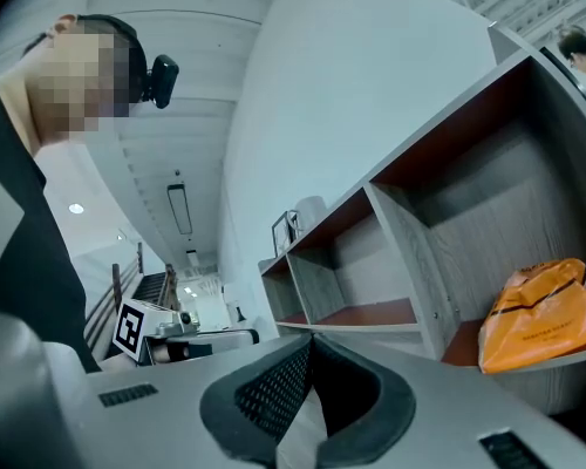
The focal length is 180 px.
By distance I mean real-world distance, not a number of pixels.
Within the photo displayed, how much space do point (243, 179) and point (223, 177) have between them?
3.545 feet

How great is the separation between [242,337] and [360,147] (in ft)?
1.448

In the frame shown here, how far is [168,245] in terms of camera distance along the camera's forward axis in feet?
11.753

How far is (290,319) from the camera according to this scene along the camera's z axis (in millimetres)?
625

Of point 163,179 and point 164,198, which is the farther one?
point 164,198

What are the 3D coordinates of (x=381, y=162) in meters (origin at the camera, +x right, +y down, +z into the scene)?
(0.114, -0.098, 0.210)

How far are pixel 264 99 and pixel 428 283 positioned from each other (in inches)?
44.70

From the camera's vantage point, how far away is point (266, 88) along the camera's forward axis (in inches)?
33.29

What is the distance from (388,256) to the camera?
345 mm

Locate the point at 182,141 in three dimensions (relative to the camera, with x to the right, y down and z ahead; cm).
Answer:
(-120.7, -100.8, 169.6)

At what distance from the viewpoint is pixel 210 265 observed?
4484mm

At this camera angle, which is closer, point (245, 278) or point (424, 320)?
point (424, 320)

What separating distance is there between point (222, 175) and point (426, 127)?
253.4 centimetres

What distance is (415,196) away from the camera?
0.917ft

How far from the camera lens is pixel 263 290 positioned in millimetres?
1222

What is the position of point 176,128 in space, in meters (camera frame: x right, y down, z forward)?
(-1.196, -1.077, 1.540)

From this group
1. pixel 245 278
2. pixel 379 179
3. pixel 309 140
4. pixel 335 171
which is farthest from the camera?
pixel 245 278

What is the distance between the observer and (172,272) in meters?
4.203

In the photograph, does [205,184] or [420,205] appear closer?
[420,205]

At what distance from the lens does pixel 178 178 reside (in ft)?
7.055

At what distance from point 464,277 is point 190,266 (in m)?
5.307

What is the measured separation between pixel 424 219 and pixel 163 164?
2.530m

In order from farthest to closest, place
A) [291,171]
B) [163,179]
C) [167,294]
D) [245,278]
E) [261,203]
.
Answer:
[167,294] → [163,179] → [245,278] → [261,203] → [291,171]
